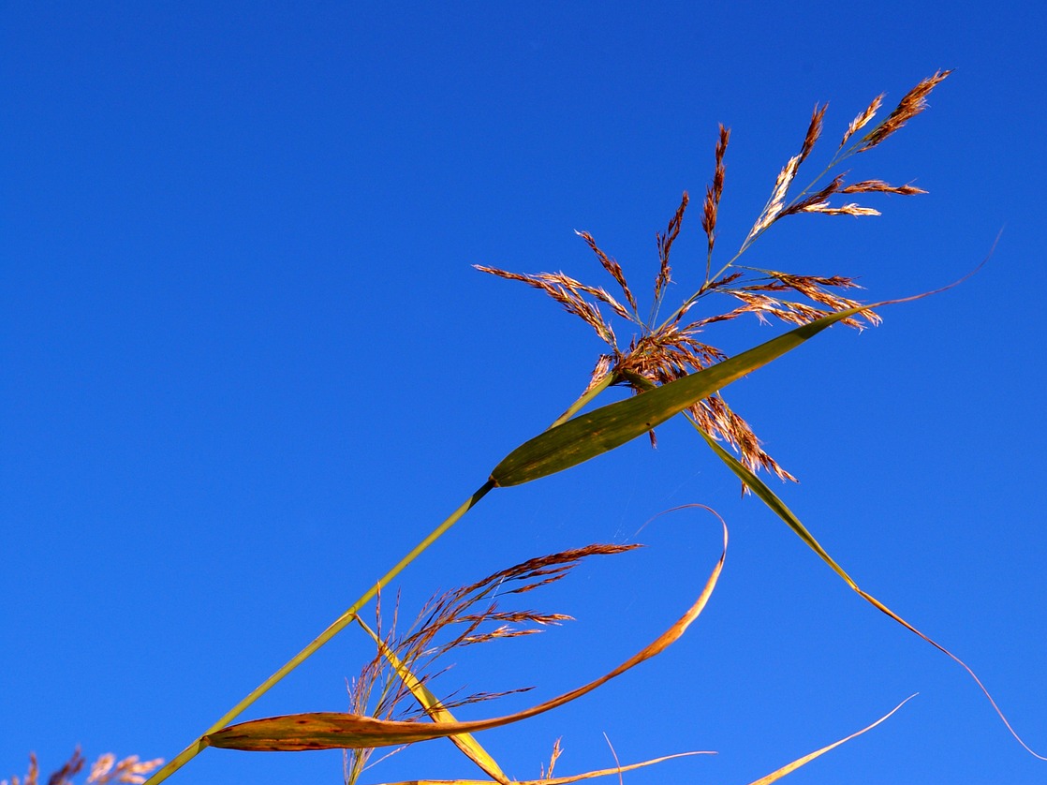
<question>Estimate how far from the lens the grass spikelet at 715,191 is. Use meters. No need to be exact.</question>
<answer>0.70 m</answer>
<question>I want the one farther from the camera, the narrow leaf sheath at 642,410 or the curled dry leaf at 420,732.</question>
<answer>The narrow leaf sheath</answer>
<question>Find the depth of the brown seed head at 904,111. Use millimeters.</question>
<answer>698 mm</answer>
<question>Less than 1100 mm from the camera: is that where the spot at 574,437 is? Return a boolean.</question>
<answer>True</answer>
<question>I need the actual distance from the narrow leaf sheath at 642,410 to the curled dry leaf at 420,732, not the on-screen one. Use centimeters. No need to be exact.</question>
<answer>19 cm</answer>
